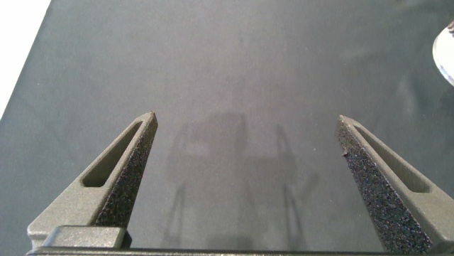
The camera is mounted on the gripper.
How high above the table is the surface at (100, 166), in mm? approximately 156 mm
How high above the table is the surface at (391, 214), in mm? approximately 155 mm
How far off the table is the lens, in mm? approximately 240 mm
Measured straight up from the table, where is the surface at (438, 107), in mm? approximately 0 mm
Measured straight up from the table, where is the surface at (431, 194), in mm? approximately 162 mm
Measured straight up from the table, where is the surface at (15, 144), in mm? approximately 0 mm
